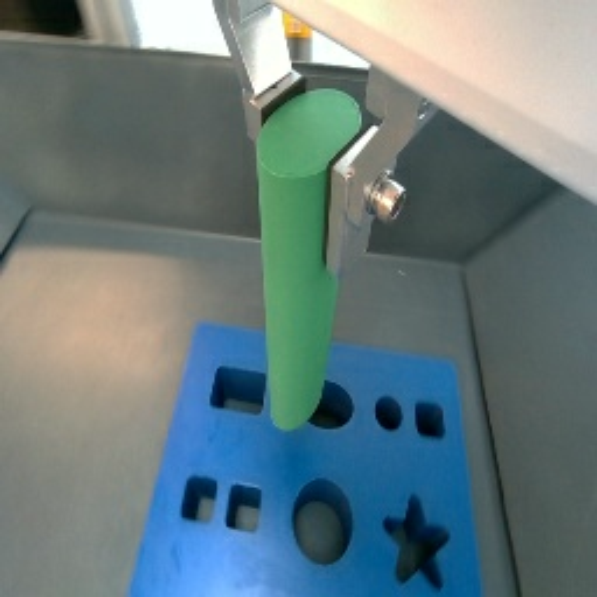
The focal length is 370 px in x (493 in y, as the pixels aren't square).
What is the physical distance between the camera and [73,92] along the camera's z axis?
35.8cm

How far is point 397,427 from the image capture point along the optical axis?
297mm

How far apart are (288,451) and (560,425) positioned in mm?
221

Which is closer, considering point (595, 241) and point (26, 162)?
point (595, 241)

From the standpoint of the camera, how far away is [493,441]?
0.333 metres

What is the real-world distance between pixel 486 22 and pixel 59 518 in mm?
365

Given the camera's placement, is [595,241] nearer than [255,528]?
No

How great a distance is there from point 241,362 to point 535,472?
251mm

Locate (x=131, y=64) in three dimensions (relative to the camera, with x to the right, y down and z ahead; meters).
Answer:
(-0.150, -0.165, 0.339)

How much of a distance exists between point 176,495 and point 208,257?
0.218m

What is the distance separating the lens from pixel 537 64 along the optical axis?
0.062 m

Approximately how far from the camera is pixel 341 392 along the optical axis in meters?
0.306

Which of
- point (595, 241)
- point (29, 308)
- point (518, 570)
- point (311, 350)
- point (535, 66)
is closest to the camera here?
point (535, 66)

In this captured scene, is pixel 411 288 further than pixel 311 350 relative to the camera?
Yes

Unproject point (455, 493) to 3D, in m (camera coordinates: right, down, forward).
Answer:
(0.120, 0.107, 0.265)

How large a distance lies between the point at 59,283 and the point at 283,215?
381 millimetres

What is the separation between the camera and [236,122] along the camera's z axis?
36.9 centimetres

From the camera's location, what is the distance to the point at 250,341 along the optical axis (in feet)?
1.044

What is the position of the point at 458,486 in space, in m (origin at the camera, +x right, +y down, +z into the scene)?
(0.123, 0.104, 0.267)

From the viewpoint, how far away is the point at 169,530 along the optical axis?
248 mm

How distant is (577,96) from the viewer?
0.060m

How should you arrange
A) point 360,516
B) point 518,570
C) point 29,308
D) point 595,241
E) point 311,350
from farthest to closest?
point 29,308, point 595,241, point 518,570, point 360,516, point 311,350

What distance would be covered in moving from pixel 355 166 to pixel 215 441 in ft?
0.708
